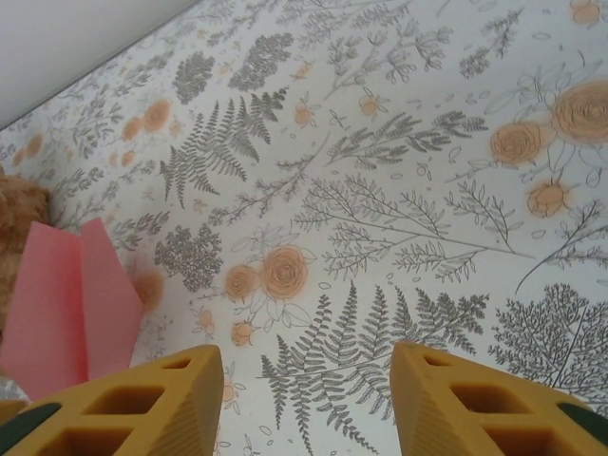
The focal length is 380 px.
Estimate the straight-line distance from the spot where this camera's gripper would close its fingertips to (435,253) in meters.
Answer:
0.160

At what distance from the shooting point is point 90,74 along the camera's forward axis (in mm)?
512

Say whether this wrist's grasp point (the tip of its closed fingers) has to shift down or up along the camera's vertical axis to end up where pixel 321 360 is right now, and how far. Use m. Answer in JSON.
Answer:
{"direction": "down", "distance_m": 0.054}

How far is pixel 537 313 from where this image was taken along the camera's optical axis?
0.646 ft

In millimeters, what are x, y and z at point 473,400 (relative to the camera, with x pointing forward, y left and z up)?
(73, -33, -34)

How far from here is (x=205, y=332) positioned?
0.301 meters

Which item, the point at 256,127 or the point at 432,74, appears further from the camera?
the point at 256,127

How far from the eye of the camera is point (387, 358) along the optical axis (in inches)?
8.99

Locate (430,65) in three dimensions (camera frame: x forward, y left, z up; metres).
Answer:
(0.265, -0.090, 0.116)

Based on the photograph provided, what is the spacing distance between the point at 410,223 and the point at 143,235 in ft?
0.857

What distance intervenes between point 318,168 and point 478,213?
120 mm

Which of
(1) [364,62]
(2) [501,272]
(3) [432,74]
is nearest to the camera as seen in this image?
(2) [501,272]

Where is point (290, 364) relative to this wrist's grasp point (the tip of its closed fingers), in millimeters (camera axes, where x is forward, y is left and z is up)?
(165, 11, -61)

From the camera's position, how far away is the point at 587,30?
8.71 inches

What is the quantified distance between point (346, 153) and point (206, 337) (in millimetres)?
182

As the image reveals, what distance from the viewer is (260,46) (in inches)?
14.06

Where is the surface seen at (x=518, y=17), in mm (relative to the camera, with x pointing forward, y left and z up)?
(243, -140, 138)

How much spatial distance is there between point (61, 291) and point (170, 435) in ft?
0.964

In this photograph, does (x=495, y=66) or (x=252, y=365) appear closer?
(x=495, y=66)

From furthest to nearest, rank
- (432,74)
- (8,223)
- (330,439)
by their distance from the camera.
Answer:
1. (8,223)
2. (432,74)
3. (330,439)

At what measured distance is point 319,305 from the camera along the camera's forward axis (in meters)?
0.259

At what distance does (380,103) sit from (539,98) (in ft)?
0.334

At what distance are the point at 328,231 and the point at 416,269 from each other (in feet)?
0.225

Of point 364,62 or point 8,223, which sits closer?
point 364,62

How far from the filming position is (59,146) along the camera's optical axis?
50.2 cm

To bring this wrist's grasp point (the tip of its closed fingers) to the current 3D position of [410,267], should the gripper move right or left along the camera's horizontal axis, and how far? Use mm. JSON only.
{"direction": "right", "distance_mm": 66}

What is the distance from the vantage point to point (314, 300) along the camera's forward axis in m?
0.261
